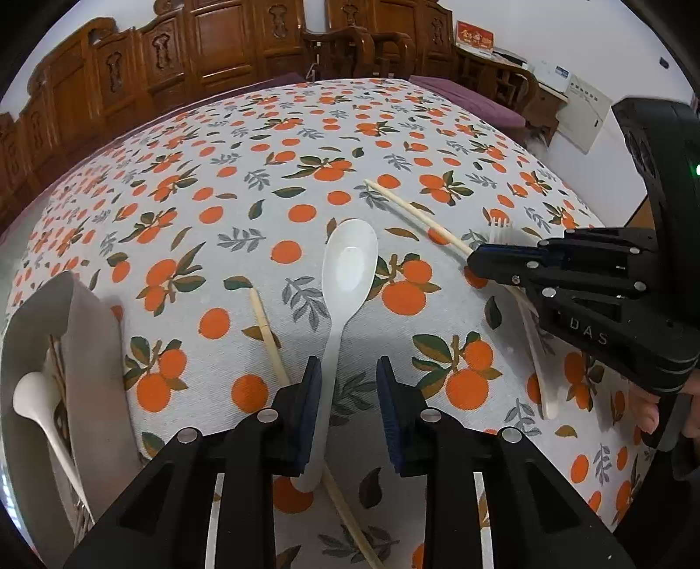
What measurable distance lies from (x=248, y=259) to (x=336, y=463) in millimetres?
138

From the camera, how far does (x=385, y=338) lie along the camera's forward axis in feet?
0.49

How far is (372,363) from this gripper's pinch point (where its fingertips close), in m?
0.02

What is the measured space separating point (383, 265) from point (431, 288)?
0.04 meters

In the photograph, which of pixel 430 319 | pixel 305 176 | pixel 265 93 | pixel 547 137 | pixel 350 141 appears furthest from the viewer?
pixel 547 137

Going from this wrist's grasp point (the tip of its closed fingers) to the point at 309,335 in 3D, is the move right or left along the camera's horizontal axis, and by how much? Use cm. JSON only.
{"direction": "left", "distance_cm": 2.2}

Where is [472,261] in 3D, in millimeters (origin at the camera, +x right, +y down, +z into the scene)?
(79, -23, 160)

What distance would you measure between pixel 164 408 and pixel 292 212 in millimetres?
165

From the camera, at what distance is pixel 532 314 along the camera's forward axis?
161 mm

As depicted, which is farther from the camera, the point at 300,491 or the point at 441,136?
the point at 441,136

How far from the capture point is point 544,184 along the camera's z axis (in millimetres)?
272

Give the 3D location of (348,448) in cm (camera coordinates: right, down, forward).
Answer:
(-0.1, 7.4, 11.8)

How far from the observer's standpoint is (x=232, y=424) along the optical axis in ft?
0.39

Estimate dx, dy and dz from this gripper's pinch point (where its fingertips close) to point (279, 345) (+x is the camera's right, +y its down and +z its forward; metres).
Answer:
(-0.039, -0.008, 0.014)

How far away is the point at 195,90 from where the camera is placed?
690 mm

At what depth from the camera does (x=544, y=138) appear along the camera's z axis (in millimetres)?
1096

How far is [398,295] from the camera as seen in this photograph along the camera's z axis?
0.17 metres

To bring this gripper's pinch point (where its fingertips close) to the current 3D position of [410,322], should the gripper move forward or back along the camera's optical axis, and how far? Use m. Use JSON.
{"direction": "forward", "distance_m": 0.025}

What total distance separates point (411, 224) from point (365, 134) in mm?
166

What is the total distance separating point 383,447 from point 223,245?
16.9 centimetres

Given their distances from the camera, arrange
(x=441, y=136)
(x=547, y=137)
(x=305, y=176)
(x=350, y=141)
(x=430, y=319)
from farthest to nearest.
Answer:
1. (x=547, y=137)
2. (x=441, y=136)
3. (x=350, y=141)
4. (x=305, y=176)
5. (x=430, y=319)

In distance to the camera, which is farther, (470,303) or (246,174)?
(246,174)

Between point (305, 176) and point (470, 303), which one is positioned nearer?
point (470, 303)

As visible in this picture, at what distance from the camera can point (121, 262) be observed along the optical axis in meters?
0.17

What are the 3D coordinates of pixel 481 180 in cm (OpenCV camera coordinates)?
(14.4, -12.8, 24.9)

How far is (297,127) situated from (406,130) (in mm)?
141

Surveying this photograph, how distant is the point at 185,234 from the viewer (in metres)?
0.18
